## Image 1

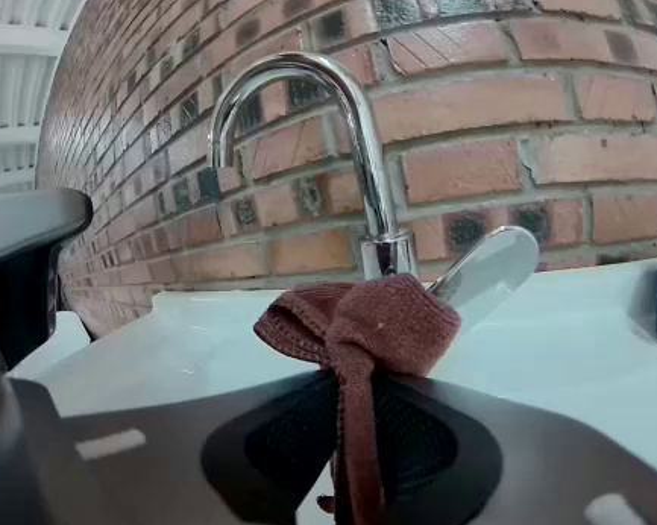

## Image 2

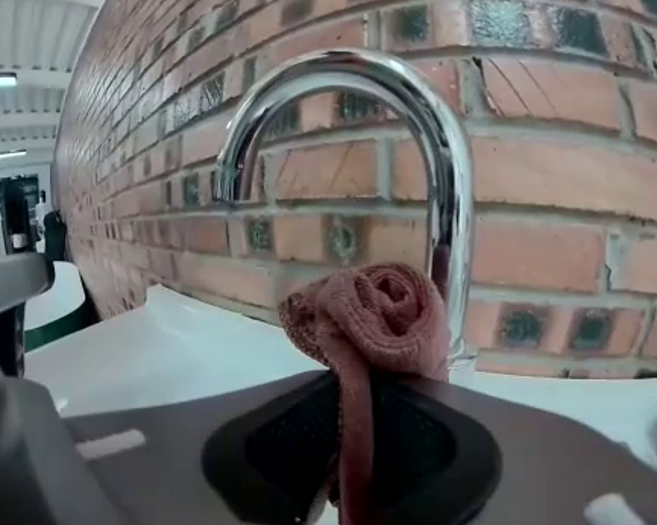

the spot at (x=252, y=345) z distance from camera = 26.3 centimeters
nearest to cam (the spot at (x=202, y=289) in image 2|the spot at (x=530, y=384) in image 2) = the spot at (x=530, y=384) in image 2
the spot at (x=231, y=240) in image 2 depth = 27.8 centimeters
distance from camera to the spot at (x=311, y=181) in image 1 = 24.7 centimeters
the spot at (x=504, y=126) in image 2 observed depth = 11.8 centimeters
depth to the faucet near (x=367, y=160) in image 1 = 14.5 centimeters
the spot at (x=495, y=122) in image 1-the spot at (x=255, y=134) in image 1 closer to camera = the spot at (x=495, y=122) in image 1
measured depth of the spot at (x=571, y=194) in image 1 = 13.9 centimeters
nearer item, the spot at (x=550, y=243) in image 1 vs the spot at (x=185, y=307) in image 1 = the spot at (x=550, y=243) in image 1
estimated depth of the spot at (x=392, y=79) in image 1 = 18.0 centimeters
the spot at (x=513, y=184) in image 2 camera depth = 12.5 centimeters
